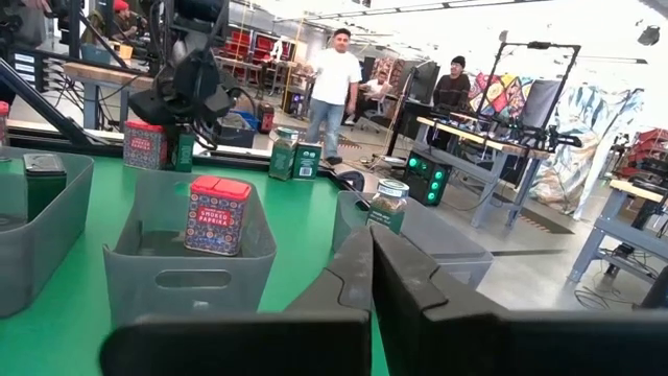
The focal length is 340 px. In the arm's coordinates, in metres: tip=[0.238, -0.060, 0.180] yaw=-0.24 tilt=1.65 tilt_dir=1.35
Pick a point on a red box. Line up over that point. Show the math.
Red box: pixel (217, 213)
Spot straight below the gripper: below the image
Error right in the image ≈ -0.115 m
Error up in the image ≈ 0.250 m
Image right, in the arm's axes = (cos(yaw), sin(yaw)) = (cos(-0.24), sin(-0.24)) = (0.971, -0.238)
Image up, in the arm's axes = (-sin(yaw), cos(yaw)) = (0.238, 0.971)
Move = error right · image right + error up · image up = -0.115 · (0.971, -0.238) + 0.250 · (0.238, 0.971) = (-0.052, 0.270) m
Goal = tip + move = (0.238, -0.060) + (-0.052, 0.270) = (0.186, 0.210) m
Length of the move = √((-0.052)² + 0.270²) = 0.275 m
Lined up already (within 0.02 m)? 0.275 ≥ 0.02, so no
